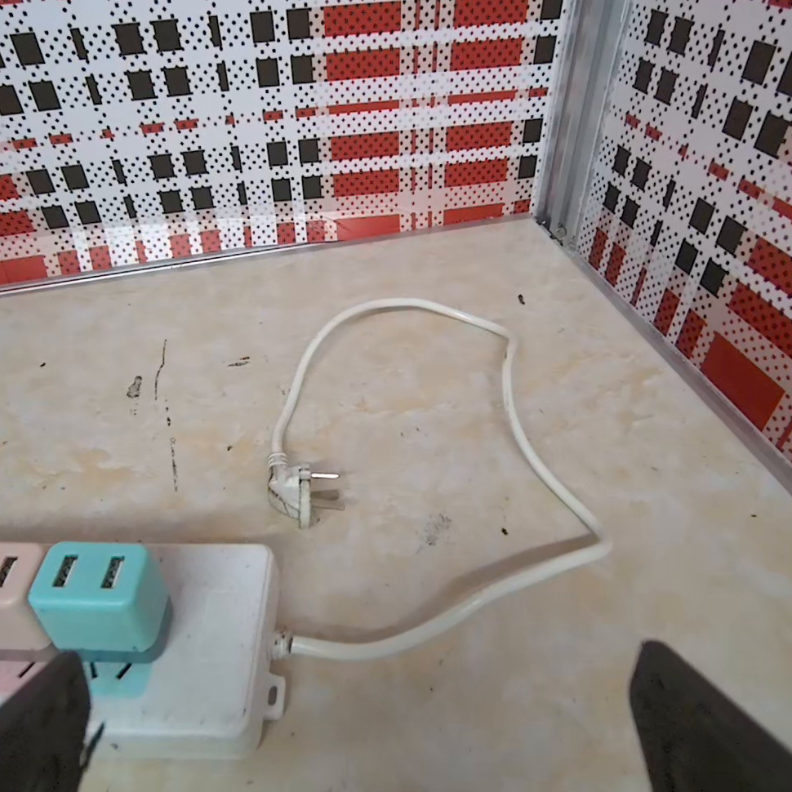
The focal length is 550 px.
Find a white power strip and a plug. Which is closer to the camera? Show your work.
White power strip: at (188, 706), depth ~ 21.3 cm
Plug: at (296, 499), depth ~ 28.7 cm
Compare the depths: 21.3 < 28.7
Closer to the camera: white power strip
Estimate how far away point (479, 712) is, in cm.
23.5
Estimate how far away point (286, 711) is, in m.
0.238
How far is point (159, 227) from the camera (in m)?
0.555
